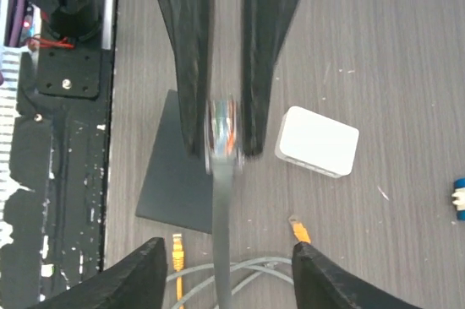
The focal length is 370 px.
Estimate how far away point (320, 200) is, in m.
0.496
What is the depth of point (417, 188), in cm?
53.4
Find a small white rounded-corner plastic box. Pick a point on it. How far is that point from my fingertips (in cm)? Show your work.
Where the fingertips would meet: at (228, 249), depth ~ 14.9 cm
Small white rounded-corner plastic box: at (315, 145), depth ~ 48.0 cm
Forward = object depth - fingertip depth = 48.0 - 14.9 = 33.1 cm
Right of the fingertips ~ 10.8 cm
Down from the fingertips ~ -9.7 cm
Total distance = sqrt(forward**2 + right**2 + down**2) = sqrt(33.1**2 + 10.8**2 + (-9.7)**2) = 36.1 cm
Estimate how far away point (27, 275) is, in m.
0.397
